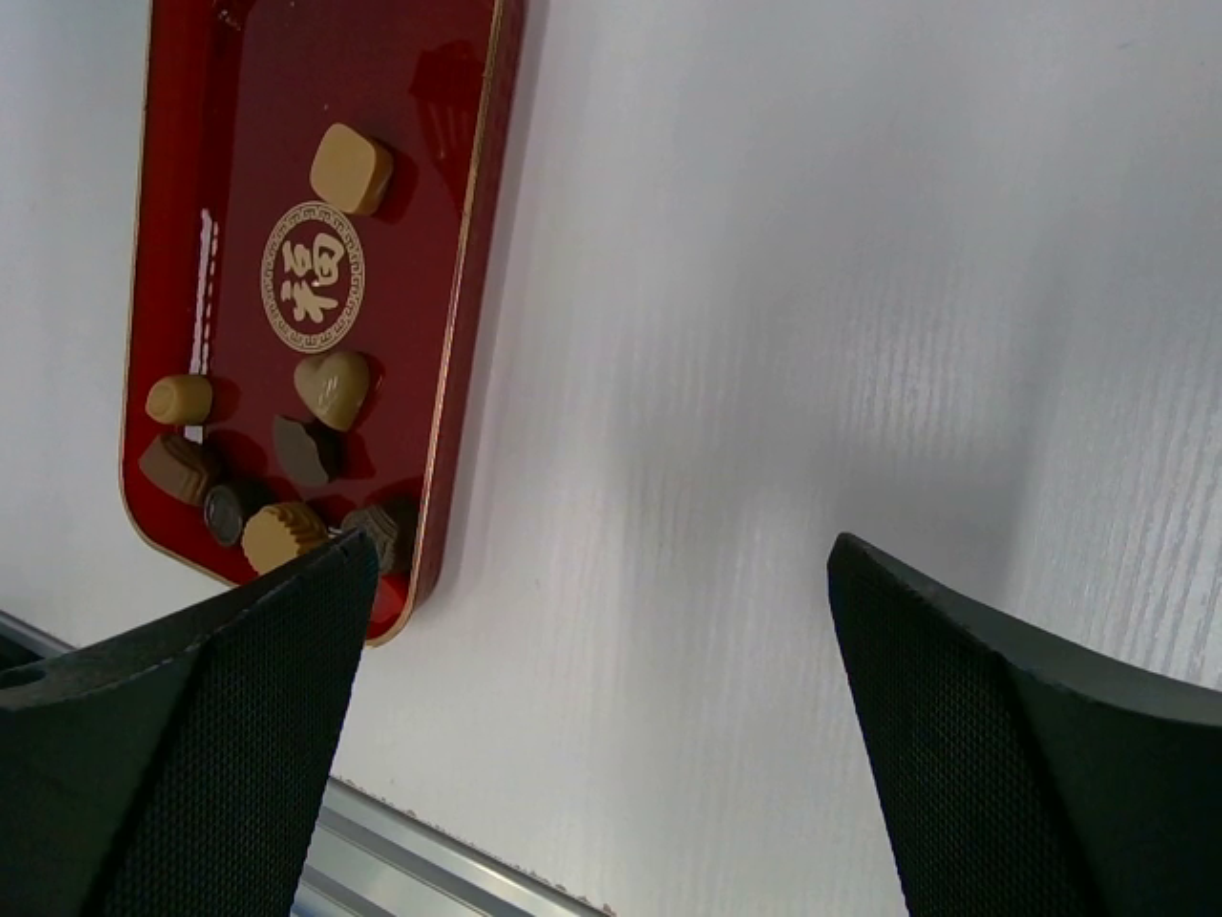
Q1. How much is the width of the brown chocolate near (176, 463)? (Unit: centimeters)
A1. 2.2 cm

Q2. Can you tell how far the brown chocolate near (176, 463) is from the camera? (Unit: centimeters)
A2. 29.5 cm

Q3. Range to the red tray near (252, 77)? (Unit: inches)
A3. 11.2 in

